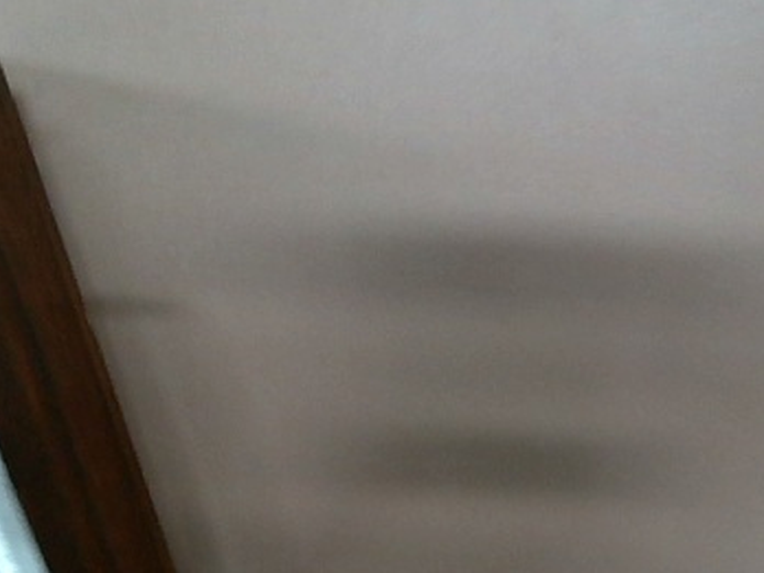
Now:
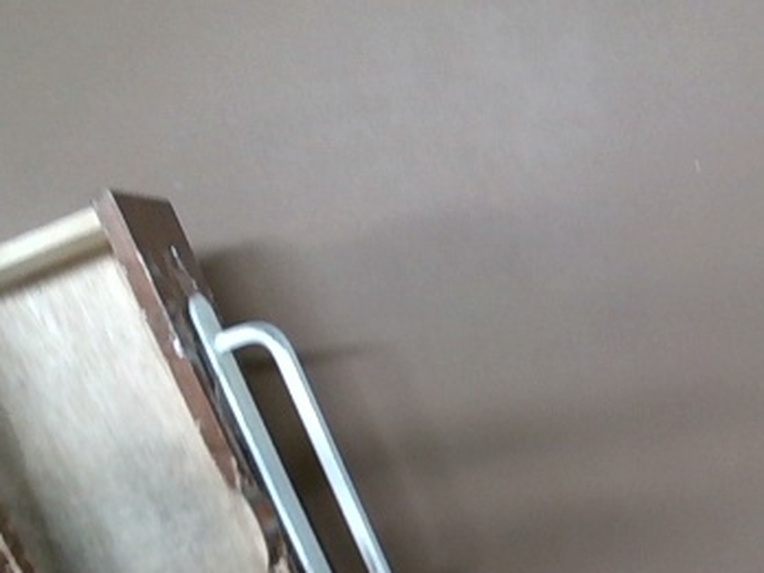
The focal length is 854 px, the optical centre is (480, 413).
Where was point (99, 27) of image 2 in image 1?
out of view
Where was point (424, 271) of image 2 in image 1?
[459, 192]
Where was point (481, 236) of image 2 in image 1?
[550, 160]
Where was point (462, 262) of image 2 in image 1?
[514, 191]
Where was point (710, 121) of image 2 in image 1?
out of view
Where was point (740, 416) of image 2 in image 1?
out of view
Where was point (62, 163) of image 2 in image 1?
out of view
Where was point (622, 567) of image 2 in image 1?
out of view
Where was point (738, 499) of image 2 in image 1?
out of view
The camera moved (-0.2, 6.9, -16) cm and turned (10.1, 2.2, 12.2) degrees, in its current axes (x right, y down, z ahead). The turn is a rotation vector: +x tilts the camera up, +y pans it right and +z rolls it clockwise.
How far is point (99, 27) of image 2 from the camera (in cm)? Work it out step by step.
Same point in image 1: out of view, so can't triangulate
Depth: about 53.4 cm
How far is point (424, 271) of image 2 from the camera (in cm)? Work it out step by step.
Same point in image 1: (459, 192)
Lens distortion: small
With the camera's turn undone = (459, 192) rotated by (-10.1, -2.2, -12.2) degrees = (398, 358)
Disparity in y = 358 - 271 = 87 px
Pixels from centre = 358 - 413 = -55 px
Depth = (focal length * move down - pixels from centre * move ahead) / disparity = (854 * 6.9 - (-55) * (-16)) / 87 = (5892.6 - 880) / 87 = 5012.6 / 87 = 57.6 cm
